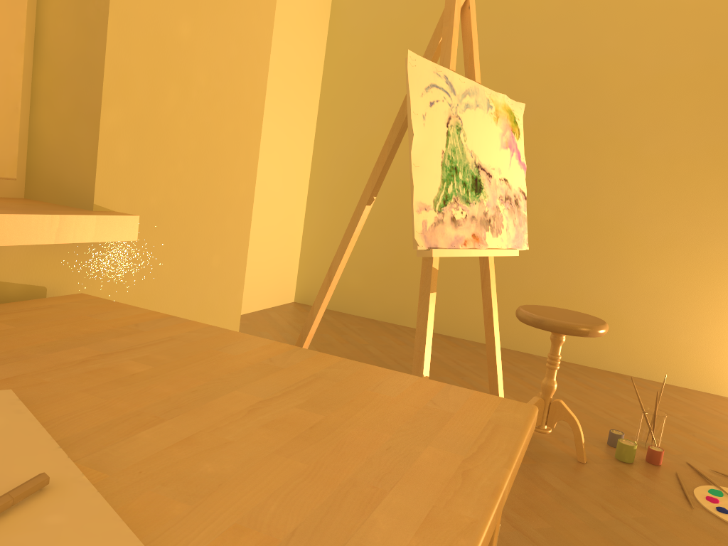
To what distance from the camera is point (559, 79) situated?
3.96m

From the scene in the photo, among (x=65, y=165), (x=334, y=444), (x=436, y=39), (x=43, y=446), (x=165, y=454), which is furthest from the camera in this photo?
(x=436, y=39)

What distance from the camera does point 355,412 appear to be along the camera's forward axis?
604mm

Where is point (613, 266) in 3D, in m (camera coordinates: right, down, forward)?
(1.56, -0.04, 3.93)

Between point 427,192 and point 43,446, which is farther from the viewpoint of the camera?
point 427,192

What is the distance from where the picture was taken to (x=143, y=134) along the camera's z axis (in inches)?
41.3

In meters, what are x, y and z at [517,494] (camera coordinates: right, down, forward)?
(0.51, 0.73, 2.09)

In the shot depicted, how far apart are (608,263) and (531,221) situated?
540 millimetres

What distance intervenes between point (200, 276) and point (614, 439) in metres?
2.07

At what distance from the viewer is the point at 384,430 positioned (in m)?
0.57

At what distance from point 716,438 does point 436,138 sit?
1.97 m

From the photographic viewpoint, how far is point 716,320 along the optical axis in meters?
3.74

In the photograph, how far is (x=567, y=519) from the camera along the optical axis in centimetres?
197

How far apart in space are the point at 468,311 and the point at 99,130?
11.6 feet

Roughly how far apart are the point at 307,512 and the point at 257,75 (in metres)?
1.09

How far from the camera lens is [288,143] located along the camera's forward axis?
430 cm

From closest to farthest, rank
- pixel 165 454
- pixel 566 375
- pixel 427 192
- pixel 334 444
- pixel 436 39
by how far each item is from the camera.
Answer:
pixel 165 454, pixel 334 444, pixel 427 192, pixel 436 39, pixel 566 375

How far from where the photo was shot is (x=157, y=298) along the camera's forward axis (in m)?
1.16

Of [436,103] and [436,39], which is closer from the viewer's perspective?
[436,103]

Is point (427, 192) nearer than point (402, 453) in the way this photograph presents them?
No

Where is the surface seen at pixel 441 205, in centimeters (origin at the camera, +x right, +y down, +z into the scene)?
(30, -26, 244)

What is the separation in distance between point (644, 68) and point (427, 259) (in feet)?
7.39

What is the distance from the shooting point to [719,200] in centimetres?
369
